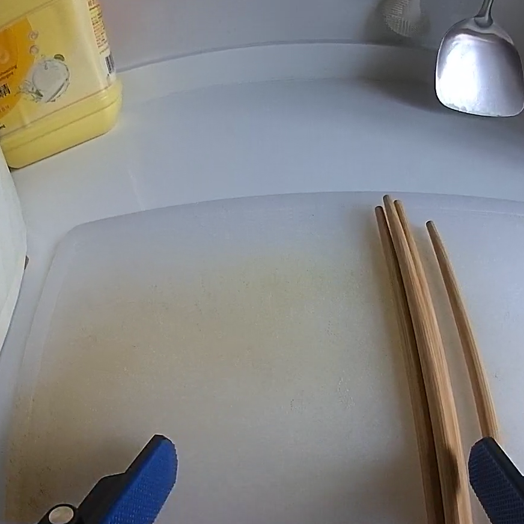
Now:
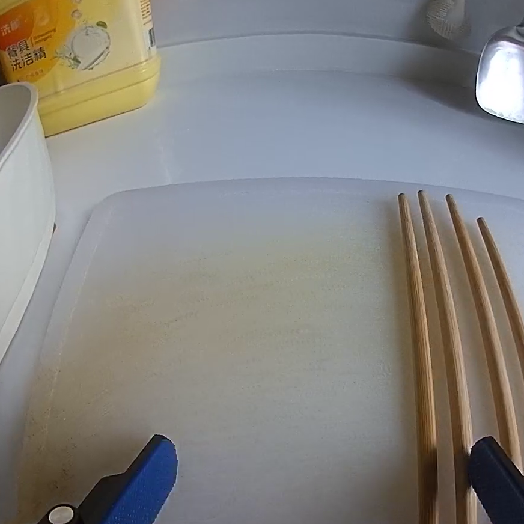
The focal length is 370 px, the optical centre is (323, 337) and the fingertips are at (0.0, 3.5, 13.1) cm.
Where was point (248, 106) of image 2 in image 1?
[207, 124]
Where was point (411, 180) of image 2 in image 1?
[377, 189]
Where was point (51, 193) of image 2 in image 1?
[21, 227]
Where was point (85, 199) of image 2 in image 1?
[55, 230]
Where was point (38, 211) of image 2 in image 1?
[9, 246]
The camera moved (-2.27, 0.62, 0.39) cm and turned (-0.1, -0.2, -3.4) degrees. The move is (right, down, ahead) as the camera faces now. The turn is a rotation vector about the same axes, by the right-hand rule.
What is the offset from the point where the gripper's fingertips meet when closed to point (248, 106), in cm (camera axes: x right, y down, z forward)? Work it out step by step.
In image 1: (207, 124)
Lens distortion: too large to triangulate
Depth by eye ≈ 24.1 cm
Right of the camera ≈ -5.8 cm
Down from the camera ≈ -17.8 cm
Offset = (right, down, depth) - fingertips = (-5.8, -17.8, 24.1) - (0.0, 3.5, 13.1) = (-5.8, -21.3, 11.0) cm
Between the fingers? no
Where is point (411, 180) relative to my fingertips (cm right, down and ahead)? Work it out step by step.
In image 1: (377, 189)
Lens distortion: too large to triangulate
Depth by eye ≈ 20.6 cm
Right of the camera ≈ 5.3 cm
Down from the camera ≈ -9.5 cm
Offset = (right, down, depth) - fingertips = (5.3, -9.5, 20.6) - (0.0, 3.5, 13.1) = (5.3, -13.0, 7.5) cm
Between the fingers? no
